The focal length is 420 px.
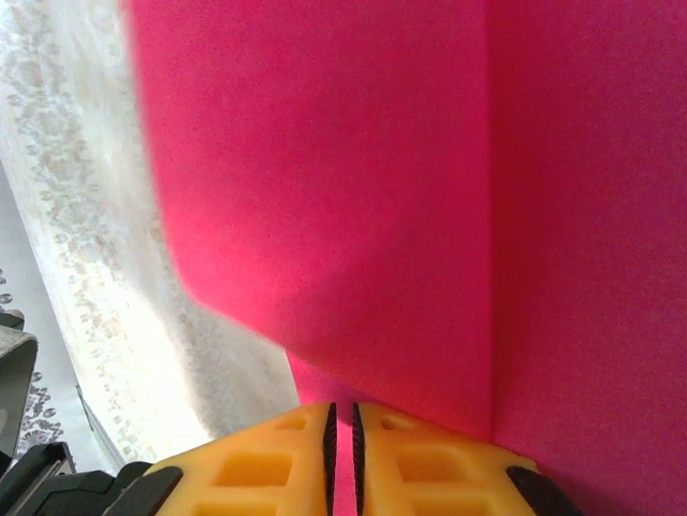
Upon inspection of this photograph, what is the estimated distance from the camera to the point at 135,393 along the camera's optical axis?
29.4 centimetres

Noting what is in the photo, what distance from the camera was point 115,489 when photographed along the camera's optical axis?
126 millimetres

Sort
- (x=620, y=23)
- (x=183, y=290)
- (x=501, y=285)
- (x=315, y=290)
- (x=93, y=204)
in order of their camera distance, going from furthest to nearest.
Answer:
(x=93, y=204) > (x=183, y=290) > (x=315, y=290) > (x=501, y=285) > (x=620, y=23)

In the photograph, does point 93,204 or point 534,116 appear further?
point 93,204

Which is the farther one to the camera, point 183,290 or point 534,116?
point 183,290

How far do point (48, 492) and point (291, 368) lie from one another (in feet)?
0.284

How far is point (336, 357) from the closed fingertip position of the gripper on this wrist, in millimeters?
14

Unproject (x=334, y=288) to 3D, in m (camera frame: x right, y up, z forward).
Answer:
(-0.002, -0.006, 0.090)

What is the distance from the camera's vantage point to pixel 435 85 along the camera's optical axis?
0.060 metres

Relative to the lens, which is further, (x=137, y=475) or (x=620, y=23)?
(x=137, y=475)

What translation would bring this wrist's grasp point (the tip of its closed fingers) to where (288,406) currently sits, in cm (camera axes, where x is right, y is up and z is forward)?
(-1.7, -0.6, 2.8)

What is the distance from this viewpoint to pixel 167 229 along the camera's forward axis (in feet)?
0.484

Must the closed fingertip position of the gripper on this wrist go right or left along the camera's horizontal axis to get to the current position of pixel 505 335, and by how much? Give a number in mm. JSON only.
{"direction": "right", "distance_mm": 25}

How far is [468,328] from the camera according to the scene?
0.229ft

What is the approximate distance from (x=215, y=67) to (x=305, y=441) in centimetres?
8.3

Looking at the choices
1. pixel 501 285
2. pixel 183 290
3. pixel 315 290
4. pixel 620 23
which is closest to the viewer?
pixel 620 23

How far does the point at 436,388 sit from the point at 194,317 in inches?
4.24

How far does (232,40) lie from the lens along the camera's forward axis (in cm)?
8.9

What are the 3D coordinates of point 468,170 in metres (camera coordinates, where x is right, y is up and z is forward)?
(0.018, 0.013, 0.061)

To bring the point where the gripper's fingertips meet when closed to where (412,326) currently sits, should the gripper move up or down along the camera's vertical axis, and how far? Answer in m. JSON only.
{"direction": "up", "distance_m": 0.024}

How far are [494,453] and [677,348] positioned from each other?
0.102 ft

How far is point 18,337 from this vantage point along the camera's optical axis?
0.294 ft

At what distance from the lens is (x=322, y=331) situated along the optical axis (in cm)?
9.8

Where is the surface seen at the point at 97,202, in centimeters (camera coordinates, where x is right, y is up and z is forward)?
(-12.6, 3.1, 21.4)

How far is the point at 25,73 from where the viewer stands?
0.250 m

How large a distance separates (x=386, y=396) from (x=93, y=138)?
17.5cm

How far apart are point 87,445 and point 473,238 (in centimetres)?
76.1
